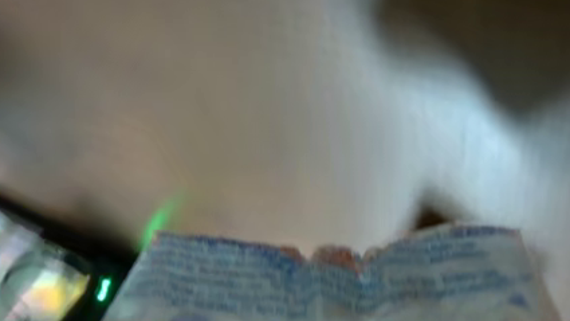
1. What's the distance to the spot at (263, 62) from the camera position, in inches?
5.1 inches.
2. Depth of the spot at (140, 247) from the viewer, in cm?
37.6 centimeters.
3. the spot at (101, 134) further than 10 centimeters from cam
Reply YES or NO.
YES.
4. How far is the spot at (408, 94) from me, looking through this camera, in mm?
111 millimeters.
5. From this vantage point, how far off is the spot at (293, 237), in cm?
21.0 centimeters.
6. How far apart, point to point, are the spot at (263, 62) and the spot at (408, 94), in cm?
4.4 centimeters.
